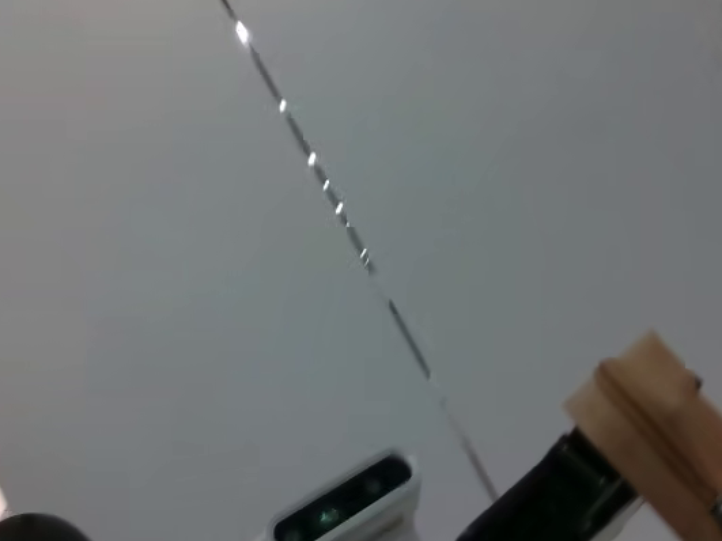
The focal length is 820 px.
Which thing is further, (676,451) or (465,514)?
(465,514)

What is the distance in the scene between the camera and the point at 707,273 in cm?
71.6

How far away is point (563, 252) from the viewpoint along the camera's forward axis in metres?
0.723

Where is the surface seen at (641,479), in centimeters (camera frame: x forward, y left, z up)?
(22.4, -7.5, -5.6)

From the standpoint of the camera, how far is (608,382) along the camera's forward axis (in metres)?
0.227

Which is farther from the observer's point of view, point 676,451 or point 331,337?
point 331,337

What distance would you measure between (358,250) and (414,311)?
0.241 ft

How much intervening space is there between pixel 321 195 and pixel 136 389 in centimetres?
23.9

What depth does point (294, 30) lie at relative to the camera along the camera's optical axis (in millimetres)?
749

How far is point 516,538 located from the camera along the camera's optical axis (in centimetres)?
24.2

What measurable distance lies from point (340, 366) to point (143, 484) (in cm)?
20.2

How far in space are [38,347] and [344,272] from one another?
0.930 ft

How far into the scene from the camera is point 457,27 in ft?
2.430

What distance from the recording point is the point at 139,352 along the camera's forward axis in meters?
0.738

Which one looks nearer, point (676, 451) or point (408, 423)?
point (676, 451)

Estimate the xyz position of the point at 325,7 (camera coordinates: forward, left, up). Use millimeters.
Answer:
(749, 32, 241)

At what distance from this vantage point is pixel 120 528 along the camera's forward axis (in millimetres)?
732

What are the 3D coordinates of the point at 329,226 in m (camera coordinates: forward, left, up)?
(0.735, 0.028, 0.040)

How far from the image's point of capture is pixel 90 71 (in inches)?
29.83

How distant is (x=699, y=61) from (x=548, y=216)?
0.189 metres

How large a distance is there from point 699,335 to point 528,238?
16.5cm
